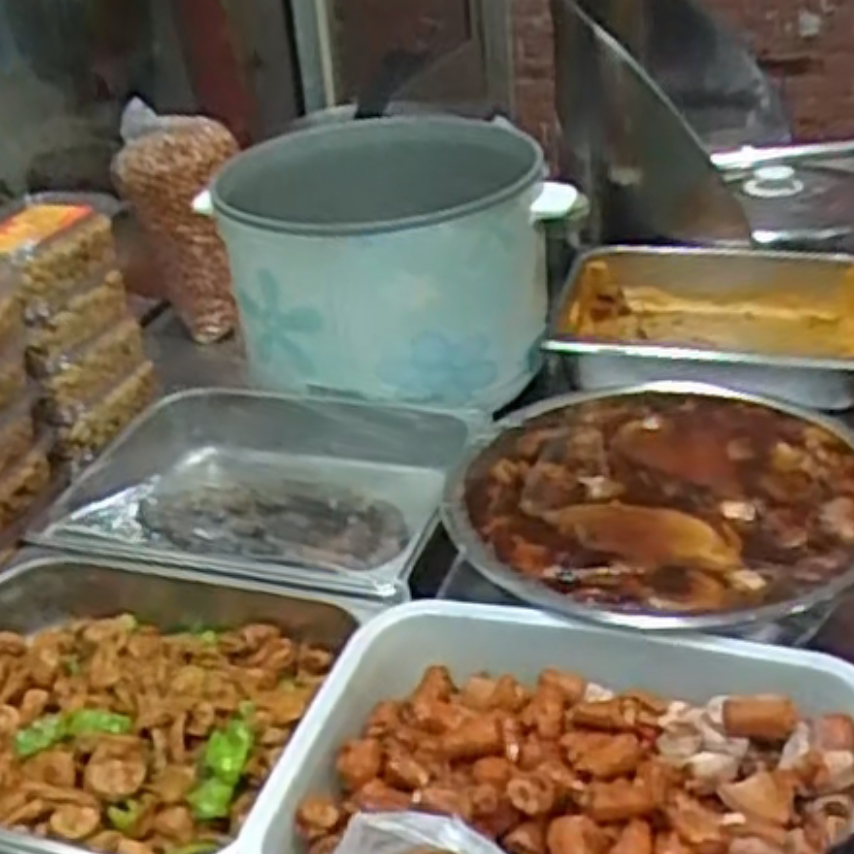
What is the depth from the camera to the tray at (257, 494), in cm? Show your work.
Opposite edges: (29, 540), (487, 421)
Physical size across the line of sight ≈ 40.5 cm
Apparent size = √((487 − 29)² + (540 − 421)²) = 473 px
Focal length ≈ 1200 px
Distance = focal length × physical size / apparent size = 1200 × 40.5 / 473 = 102.7 cm
